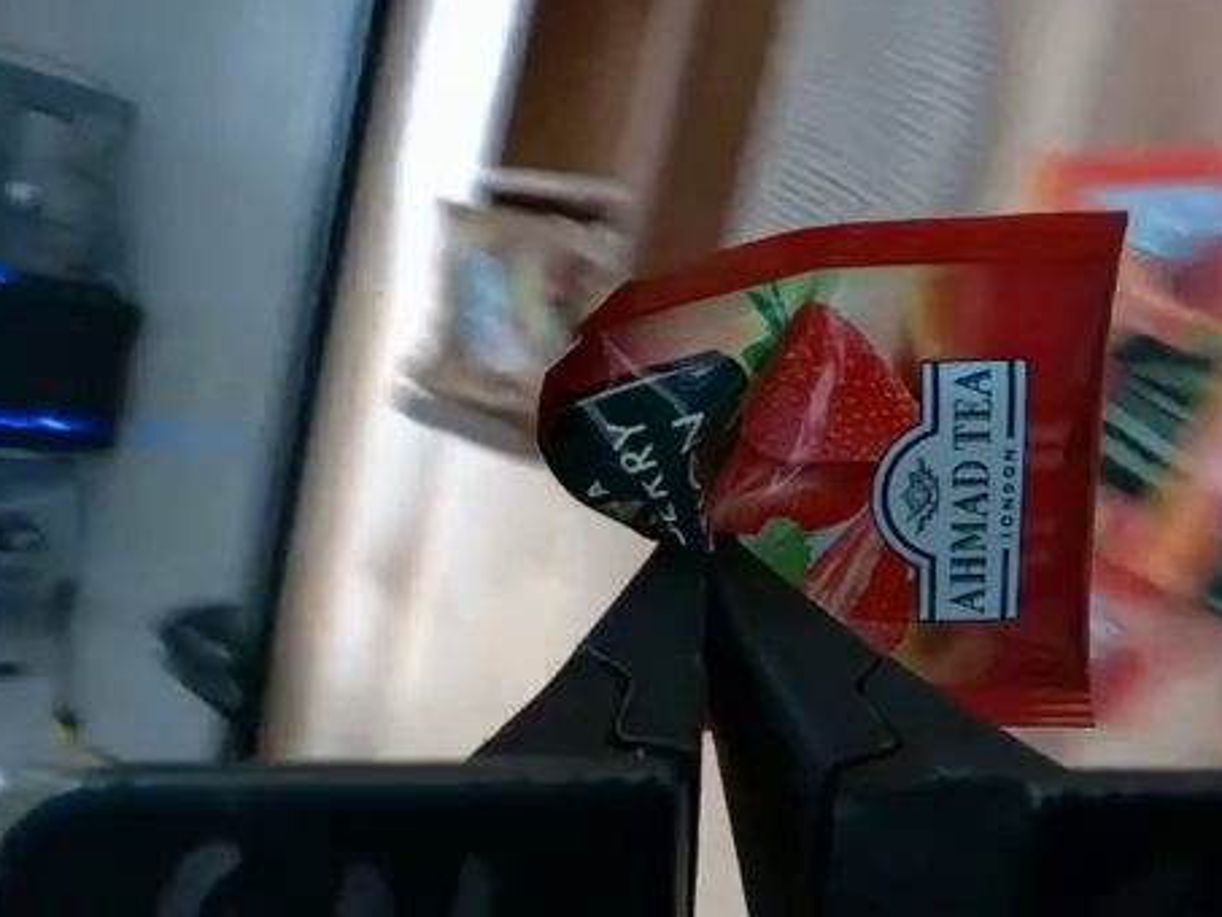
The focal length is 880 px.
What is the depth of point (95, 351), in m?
2.51
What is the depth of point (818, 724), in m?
0.07
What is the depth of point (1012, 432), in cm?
10.3
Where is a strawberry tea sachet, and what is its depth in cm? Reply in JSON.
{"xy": [902, 486], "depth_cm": 10.5}
